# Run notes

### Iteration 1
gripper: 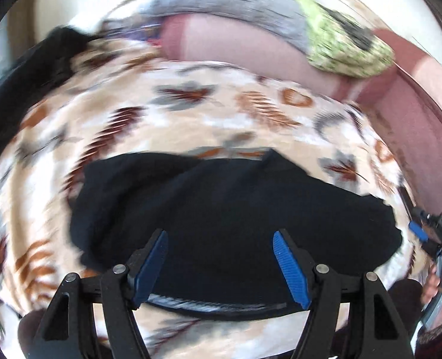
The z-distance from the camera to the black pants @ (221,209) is 20.8 centimetres.
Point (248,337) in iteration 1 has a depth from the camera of 14.4 centimetres.

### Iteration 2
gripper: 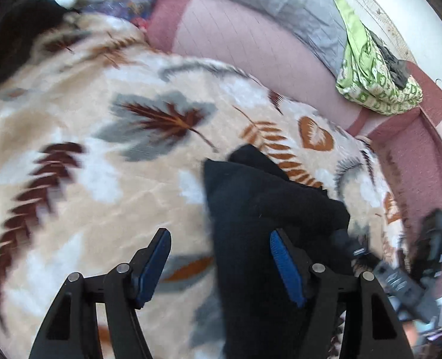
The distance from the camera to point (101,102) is 18.8 centimetres.
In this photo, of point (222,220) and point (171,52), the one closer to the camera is point (222,220).
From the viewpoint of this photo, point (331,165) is 33.0 centimetres away.
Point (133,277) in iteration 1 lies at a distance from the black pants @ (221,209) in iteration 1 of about 14.9 centimetres.
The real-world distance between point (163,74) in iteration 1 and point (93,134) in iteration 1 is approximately 26.3 centimetres.
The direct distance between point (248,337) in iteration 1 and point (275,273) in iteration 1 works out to 8.3 centimetres.
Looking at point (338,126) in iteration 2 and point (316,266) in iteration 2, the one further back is point (338,126) in iteration 2.
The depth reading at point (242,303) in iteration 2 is 10.7 centimetres.
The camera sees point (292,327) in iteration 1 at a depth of 15.4 centimetres.
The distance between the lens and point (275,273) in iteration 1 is 18.1 centimetres.
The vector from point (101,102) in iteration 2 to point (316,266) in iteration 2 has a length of 27.5 centimetres.
